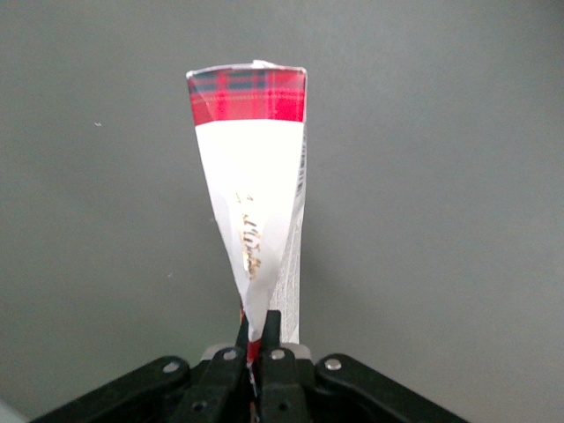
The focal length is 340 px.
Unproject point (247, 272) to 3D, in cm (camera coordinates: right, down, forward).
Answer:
(-1.3, 2.0, 12.2)

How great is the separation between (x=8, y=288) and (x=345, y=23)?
648 mm

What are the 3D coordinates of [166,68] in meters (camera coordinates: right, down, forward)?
(-0.156, -0.195, 0.448)

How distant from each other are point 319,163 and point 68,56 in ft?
1.202

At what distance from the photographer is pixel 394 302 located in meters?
0.500

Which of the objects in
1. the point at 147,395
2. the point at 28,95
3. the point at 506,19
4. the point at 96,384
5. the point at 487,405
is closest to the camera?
the point at 147,395

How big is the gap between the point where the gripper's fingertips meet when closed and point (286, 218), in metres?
0.067

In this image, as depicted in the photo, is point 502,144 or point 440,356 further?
point 440,356

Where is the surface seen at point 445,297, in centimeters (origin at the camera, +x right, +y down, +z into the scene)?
(23.2, 11.7, 49.1)

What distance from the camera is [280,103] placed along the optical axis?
0.116 m

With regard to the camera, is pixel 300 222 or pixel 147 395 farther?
pixel 300 222

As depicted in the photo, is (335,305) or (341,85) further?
(335,305)

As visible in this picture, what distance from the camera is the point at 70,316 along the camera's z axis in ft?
1.830

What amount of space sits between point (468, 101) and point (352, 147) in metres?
0.152

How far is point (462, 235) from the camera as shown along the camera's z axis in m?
0.467

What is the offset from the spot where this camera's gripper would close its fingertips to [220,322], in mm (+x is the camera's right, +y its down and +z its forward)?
(-88, 115, 371)

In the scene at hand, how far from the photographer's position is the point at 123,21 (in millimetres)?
439

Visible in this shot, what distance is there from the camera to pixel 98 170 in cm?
49.2

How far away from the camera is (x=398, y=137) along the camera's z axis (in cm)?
44.4

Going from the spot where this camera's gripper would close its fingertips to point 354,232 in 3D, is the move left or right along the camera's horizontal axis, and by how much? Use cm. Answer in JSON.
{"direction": "right", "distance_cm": 11.0}

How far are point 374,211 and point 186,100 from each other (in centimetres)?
29.5

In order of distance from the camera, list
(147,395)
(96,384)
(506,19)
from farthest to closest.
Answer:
1. (96,384)
2. (506,19)
3. (147,395)

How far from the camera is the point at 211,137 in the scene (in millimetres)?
119

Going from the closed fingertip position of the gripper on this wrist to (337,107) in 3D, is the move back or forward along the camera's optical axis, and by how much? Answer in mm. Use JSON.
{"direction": "forward", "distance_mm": 278}

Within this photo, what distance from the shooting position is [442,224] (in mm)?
466

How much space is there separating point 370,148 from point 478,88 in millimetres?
148

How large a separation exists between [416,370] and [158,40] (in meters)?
0.599
